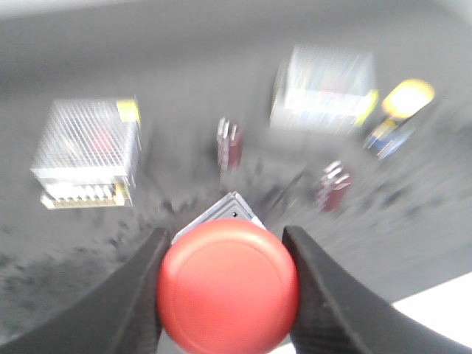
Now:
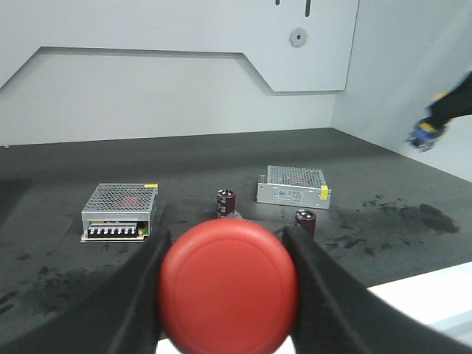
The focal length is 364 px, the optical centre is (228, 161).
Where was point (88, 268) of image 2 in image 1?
[56, 255]
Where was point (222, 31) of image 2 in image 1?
out of view
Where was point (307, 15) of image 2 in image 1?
out of view
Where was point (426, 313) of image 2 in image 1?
out of view
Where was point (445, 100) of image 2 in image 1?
moved
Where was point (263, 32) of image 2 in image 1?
out of view
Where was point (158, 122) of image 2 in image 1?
out of view
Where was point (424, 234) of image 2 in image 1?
out of view
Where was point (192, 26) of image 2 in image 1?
out of view
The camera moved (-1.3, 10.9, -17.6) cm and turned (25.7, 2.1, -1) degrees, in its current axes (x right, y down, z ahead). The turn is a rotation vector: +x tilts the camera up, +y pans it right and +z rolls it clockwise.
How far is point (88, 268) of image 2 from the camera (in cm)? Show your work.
Match in image 1: (56, 255)
Lens distortion: small
Corrected for the turn = (56, 255) rotated by (-25.7, -2.1, 1) degrees = (-14, 469)
Shift in y = 469 - 268 = 201 px
Pixels from centre = 469 - 161 = 308 px
Depth = (focal length * move down - pixels from centre * move ahead) / shift = (364 * 10.9 - 308 * (-17.6)) / 201 = (3967.6 - (-5420.8)) / 201 = 9388.4 / 201 = 46.7 cm
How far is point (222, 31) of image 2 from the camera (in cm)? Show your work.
Match in image 1: out of view, so can't triangulate
Estimated depth ~ 97.7 cm
